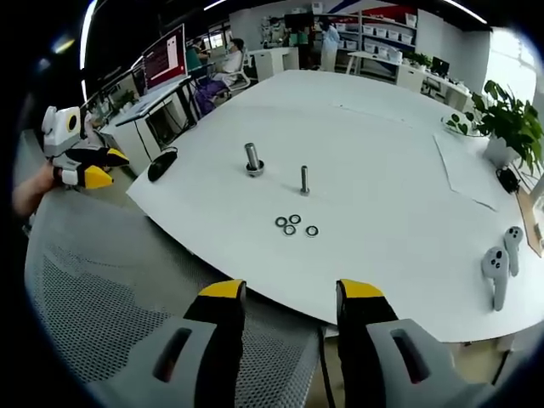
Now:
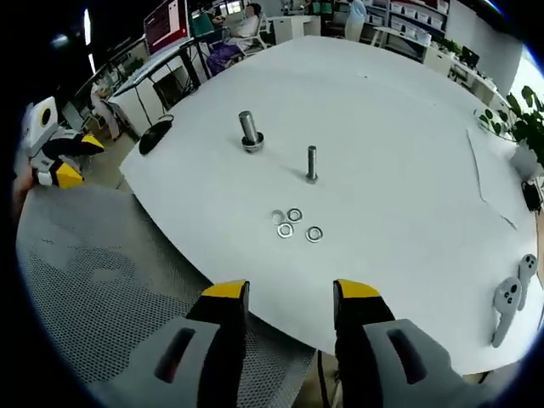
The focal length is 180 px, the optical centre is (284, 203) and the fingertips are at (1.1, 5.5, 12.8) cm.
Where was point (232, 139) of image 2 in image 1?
[236, 166]
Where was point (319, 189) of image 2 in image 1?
[313, 200]
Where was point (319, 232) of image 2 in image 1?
[315, 229]
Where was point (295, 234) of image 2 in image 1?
[296, 233]
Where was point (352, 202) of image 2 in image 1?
[339, 206]
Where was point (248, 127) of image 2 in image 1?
[252, 156]
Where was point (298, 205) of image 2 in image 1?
[297, 212]
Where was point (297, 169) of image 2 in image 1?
[293, 186]
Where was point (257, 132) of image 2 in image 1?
[259, 160]
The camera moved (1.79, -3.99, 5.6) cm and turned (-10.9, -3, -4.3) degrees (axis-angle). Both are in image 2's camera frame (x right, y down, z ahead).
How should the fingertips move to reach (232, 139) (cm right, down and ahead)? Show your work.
Same point in image 1: (236, 166)
Lens distortion: too large to triangulate
Estimated depth ≈ 29.8 cm
Right of the camera ≈ -9.3 cm
Down from the camera ≈ -11.3 cm
From the fingertips = (right, down, depth) - fingertips = (-9.3, -11.3, 29.8) - (1.1, 5.5, 12.8) = (-10.4, -16.8, 17.0) cm
Between the fingers? no
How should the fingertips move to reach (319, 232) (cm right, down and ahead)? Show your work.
Same point in image 1: (315, 229)
Lens distortion: small
With the camera's turn undone = (315, 229) rotated by (10.9, 3, 4.3) degrees = (324, 197)
Shift in y = 197 - 232 = -35 px
Pixels from centre = 197 - 203 = -6 px
Depth = (focal length · move down - pixels from centre · move ahead) / shift = (180 · (-3.99) - (-6) · 5.6) / (-35) = (-718.2 - (-33.6)) / (-35) = -684.6 / (-35) = 19.6 cm
Right of the camera = (x - centre x) · depth / focal length = (319 - 284) · 19.6 / 180 = 3.8 cm
Down from the camera = (y - centre y) · depth / focal length = (232 - 203) · 19.6 / 180 = 3.2 cm
From the fingertips = (right, down, depth) - fingertips = (3.8, 3.2, 19.6) - (1.1, 5.5, 12.8) = (2.7, -2.3, 6.8) cm
Between the fingers? no
